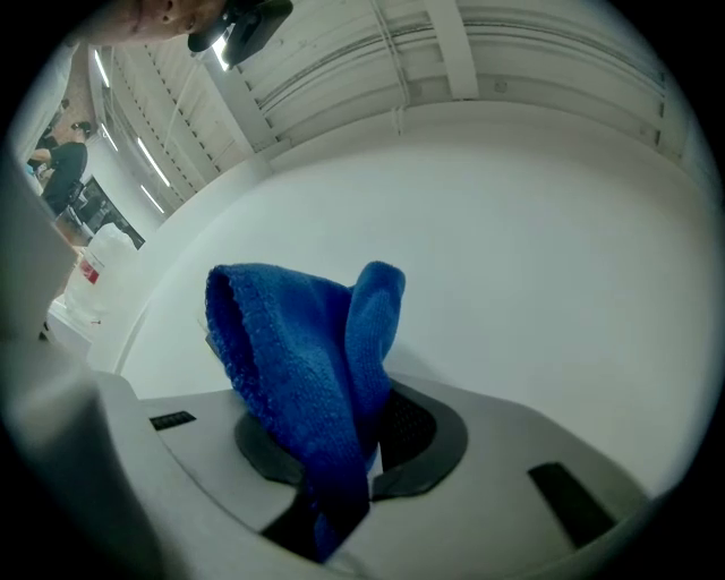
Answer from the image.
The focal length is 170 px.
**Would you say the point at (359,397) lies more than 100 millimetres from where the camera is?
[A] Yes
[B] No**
[B] No

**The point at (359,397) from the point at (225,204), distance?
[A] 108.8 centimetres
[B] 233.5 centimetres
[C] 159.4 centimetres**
[C] 159.4 centimetres

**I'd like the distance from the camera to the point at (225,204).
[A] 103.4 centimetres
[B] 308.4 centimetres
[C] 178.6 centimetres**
[A] 103.4 centimetres

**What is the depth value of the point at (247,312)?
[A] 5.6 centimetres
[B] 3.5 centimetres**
[A] 5.6 centimetres

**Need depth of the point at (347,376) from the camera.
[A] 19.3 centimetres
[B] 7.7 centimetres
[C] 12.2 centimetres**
[B] 7.7 centimetres

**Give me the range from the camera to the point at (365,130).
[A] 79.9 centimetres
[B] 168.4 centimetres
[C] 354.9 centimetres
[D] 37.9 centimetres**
[A] 79.9 centimetres

